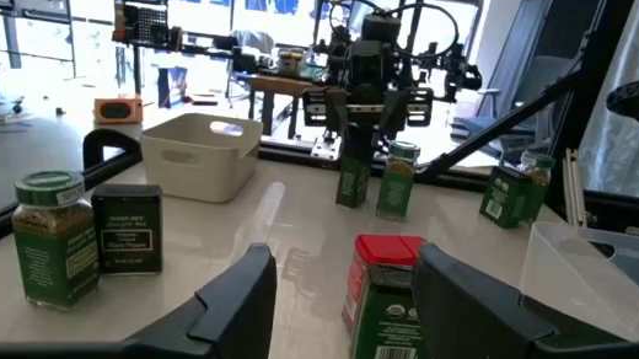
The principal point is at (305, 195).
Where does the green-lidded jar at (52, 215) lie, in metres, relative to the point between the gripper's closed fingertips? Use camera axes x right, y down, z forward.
(-0.224, -0.003, 0.223)

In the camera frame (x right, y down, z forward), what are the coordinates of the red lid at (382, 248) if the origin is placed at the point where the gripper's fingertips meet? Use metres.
(0.052, 0.024, 0.213)

